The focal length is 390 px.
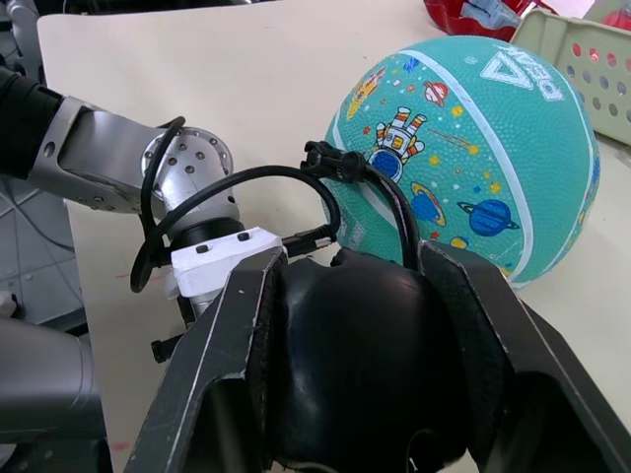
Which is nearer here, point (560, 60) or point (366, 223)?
point (366, 223)

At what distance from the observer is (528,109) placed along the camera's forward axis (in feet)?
0.619

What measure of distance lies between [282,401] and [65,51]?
61.8cm

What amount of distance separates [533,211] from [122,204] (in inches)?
9.74

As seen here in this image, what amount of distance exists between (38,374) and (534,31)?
2.123 feet

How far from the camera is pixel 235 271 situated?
0.255ft

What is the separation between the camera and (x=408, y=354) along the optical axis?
0.069m

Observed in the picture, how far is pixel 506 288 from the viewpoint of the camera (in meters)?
0.068

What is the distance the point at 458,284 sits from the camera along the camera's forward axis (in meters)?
0.073

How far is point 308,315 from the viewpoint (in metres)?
0.072

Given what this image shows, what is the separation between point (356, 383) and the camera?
0.217 feet

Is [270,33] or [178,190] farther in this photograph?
[270,33]

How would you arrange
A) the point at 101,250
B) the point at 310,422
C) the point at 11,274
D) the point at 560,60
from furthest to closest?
1. the point at 11,274
2. the point at 560,60
3. the point at 101,250
4. the point at 310,422

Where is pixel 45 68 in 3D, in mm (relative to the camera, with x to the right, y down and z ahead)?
(-347, -205, 477)

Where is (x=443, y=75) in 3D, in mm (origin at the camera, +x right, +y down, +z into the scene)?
(65, -81, 199)

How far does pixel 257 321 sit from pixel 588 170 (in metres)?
0.209

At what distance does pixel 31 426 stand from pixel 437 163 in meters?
0.433

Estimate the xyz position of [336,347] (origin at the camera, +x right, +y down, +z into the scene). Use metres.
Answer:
(0.003, 0.021, 0.069)

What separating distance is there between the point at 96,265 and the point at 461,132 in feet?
0.900

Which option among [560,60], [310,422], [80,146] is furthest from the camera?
[560,60]

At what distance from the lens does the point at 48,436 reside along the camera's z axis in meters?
0.386

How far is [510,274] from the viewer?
8.33 inches

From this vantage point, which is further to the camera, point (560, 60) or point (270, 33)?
point (270, 33)
